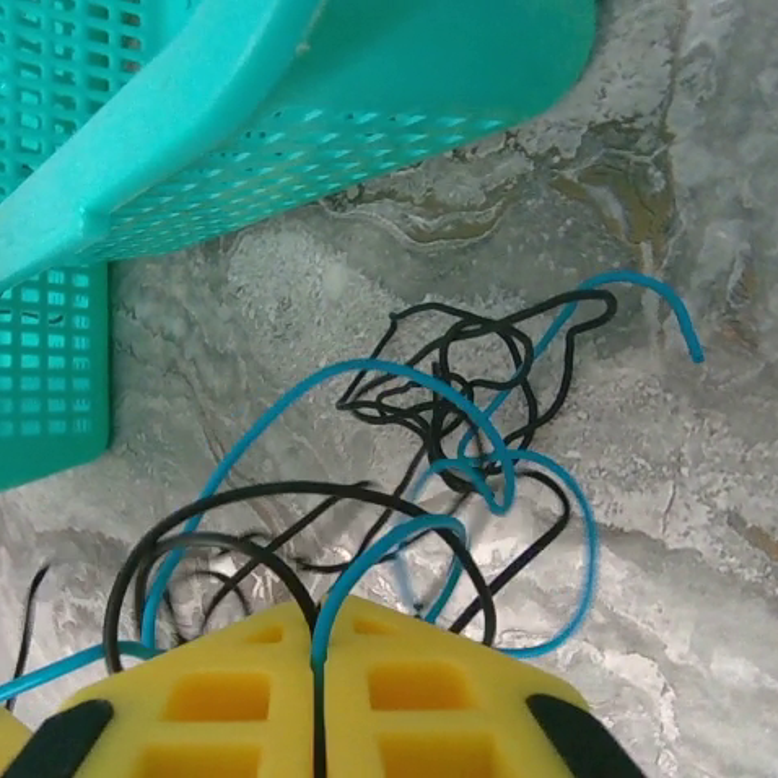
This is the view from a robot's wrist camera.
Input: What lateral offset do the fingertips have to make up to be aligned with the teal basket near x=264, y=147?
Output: 1.0 cm left
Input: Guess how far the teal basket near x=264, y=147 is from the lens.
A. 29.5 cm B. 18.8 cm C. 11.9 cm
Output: C.
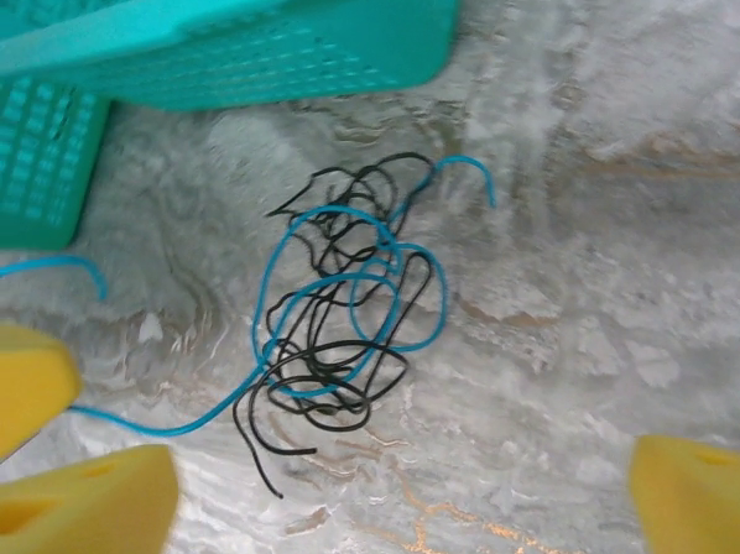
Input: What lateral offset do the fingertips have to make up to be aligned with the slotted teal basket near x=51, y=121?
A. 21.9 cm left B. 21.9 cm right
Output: A.
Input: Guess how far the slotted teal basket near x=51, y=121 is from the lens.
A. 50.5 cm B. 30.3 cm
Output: B.
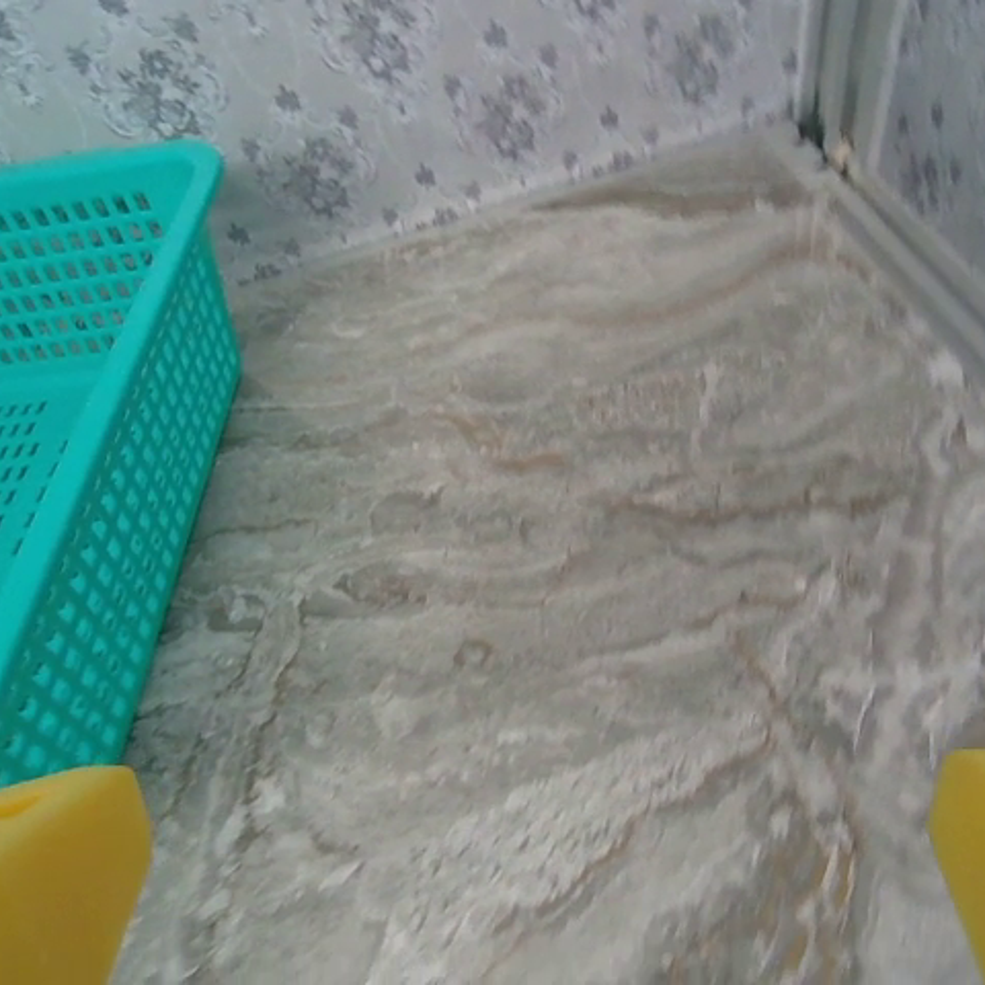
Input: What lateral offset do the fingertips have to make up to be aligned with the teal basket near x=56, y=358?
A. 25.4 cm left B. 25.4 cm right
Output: A.
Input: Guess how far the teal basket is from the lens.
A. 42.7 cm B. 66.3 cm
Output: A.
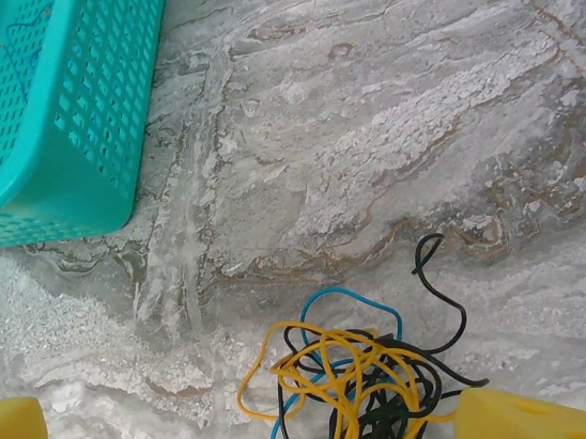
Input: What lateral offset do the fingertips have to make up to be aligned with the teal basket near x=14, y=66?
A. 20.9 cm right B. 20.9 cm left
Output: B.
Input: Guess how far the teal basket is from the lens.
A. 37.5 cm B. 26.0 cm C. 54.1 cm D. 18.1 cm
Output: A.
